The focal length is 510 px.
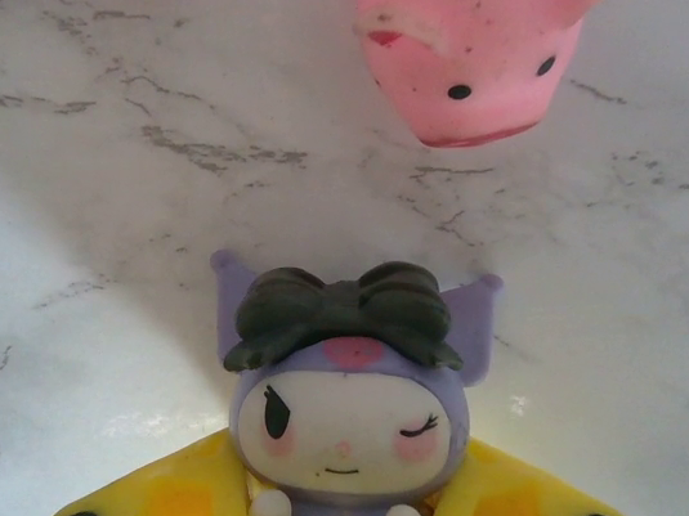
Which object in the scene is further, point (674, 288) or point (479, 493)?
point (674, 288)

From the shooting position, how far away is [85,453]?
10.3cm

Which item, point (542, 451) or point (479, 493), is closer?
point (479, 493)

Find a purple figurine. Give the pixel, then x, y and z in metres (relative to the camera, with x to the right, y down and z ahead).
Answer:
(347,404), at (0.000, 0.020, 0.069)

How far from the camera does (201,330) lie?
9.6 cm

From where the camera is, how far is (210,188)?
91mm

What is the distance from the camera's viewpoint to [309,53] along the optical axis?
0.283 ft

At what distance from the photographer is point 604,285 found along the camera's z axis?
9.0 cm

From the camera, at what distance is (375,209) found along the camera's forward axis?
3.56 inches

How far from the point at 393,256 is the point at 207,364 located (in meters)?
0.04

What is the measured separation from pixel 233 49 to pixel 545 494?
0.08 meters

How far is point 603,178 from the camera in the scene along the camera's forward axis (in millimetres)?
87

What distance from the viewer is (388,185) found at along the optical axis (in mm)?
89

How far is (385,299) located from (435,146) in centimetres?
2.5

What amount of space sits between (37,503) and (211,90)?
0.09m

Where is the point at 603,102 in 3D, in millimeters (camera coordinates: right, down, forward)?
(43, -26, 85)

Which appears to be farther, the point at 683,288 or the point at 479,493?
the point at 683,288

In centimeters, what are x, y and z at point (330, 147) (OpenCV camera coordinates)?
(-0.2, -1.9, 8.9)
